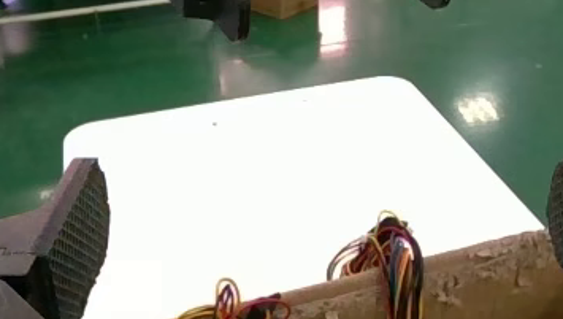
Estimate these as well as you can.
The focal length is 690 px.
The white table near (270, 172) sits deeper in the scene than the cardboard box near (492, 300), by 471 mm.
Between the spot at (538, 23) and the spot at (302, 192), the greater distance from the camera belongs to the spot at (538, 23).
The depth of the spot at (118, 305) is 712 mm.
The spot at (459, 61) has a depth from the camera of 2495 mm.
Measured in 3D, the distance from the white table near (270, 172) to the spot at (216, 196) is 82 mm.
